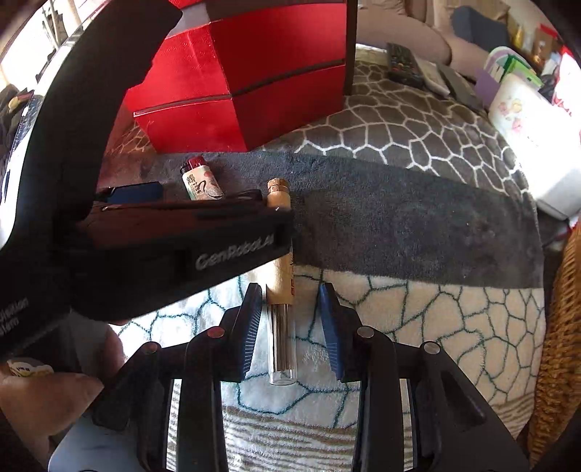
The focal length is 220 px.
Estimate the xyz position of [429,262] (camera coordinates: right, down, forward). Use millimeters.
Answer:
(92, 19, 126)

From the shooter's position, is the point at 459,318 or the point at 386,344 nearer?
the point at 386,344

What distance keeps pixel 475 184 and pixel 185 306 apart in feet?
0.836

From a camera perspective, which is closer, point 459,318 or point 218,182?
point 459,318

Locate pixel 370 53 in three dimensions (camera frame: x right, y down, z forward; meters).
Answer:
(0.145, -0.321, 0.282)

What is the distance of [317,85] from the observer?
0.159m

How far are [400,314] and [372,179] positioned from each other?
0.098 m

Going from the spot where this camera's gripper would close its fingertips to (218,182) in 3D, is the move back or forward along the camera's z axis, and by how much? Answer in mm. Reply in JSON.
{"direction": "forward", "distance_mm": 39}

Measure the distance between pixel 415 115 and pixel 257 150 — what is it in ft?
0.574

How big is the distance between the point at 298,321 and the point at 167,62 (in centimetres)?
18.8

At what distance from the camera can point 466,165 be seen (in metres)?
0.160

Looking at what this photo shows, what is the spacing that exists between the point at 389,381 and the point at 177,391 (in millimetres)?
124

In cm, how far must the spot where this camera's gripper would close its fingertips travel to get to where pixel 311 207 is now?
6.0

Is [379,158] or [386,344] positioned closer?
[386,344]

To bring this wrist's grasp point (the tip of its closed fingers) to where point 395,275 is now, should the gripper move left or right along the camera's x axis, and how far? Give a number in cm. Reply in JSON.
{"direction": "right", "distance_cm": 6.4}

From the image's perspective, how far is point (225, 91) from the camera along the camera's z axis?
12.6cm

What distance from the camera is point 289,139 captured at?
0.183m

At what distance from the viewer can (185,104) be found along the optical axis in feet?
0.451

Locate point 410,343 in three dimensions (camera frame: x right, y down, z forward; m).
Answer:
(0.071, 0.064, 0.106)

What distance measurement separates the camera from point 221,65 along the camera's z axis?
10.7 cm

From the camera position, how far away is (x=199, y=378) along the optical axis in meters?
0.055

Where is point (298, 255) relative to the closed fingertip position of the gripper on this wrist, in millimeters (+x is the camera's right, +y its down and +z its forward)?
(5, -23, 8)

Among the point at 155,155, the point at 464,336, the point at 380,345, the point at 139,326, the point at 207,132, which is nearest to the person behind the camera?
the point at 380,345

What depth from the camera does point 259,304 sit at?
0.111m

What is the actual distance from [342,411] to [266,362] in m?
0.053

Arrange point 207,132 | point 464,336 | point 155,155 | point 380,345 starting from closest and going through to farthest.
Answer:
point 380,345
point 464,336
point 207,132
point 155,155

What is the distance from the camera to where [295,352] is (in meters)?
0.108
